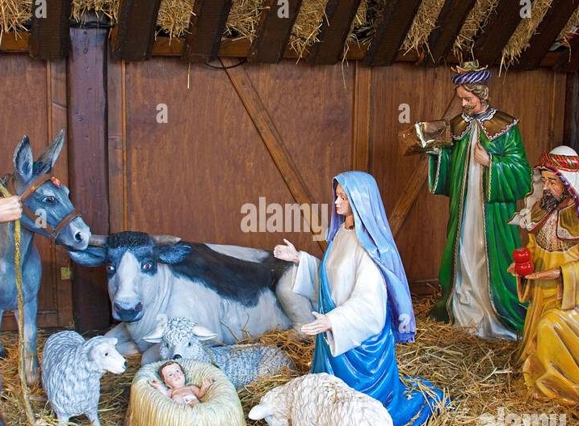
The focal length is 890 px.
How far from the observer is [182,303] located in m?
5.98

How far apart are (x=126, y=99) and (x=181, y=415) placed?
3.18m

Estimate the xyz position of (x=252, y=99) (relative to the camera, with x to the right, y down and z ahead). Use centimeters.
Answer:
(-30, -91, 717)

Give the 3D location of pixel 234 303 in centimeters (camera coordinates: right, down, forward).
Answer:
(-39, 64, 624)

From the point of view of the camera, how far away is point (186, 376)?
15.6 feet

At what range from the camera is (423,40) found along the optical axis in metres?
7.32

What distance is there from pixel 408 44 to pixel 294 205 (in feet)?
5.26

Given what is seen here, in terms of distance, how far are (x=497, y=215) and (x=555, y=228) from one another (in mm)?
1363

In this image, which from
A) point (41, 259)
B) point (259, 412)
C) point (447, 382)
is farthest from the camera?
point (41, 259)

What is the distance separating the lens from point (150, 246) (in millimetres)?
5796

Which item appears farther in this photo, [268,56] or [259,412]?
[268,56]

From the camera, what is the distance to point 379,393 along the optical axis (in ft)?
15.9

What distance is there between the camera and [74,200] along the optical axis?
666 cm

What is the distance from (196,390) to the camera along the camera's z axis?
15.2 ft

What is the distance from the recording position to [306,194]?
7463 millimetres

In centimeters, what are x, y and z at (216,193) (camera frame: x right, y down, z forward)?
(-59, -15, 720)

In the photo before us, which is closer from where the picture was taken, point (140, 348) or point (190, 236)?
point (140, 348)

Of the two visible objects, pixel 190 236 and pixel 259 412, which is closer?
pixel 259 412

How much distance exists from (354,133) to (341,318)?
3.19 m

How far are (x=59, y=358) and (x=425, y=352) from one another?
2643 millimetres

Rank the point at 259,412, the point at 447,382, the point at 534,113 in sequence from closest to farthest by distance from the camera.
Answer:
the point at 259,412 < the point at 447,382 < the point at 534,113

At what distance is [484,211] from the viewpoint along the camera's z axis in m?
6.72

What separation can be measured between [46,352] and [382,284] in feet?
6.35
